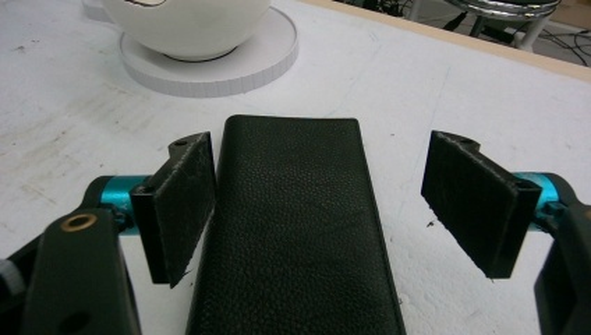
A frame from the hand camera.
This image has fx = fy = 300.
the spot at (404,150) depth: 219 mm
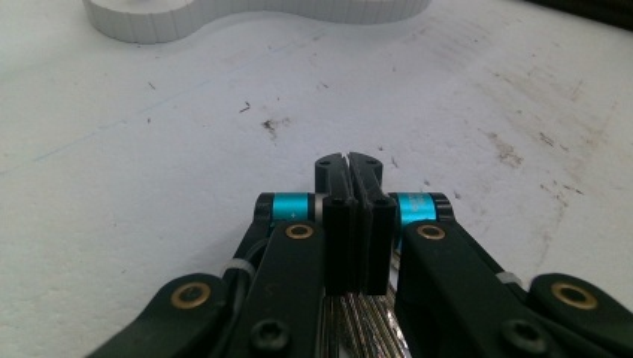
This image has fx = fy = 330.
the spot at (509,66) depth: 209 mm
